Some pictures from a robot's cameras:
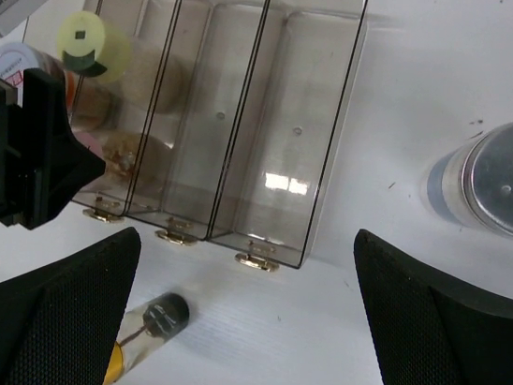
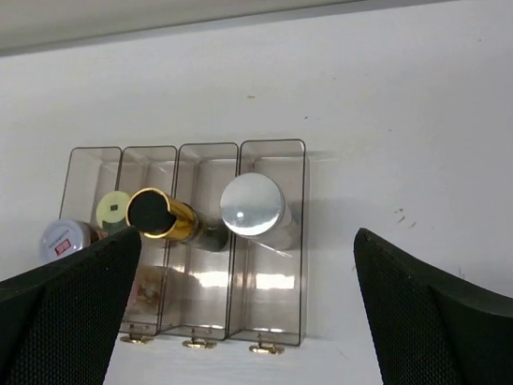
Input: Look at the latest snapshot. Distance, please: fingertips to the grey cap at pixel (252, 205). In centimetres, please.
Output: roughly 17.4 cm
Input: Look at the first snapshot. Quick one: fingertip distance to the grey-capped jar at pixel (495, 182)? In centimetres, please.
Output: I estimate 12.2 cm.
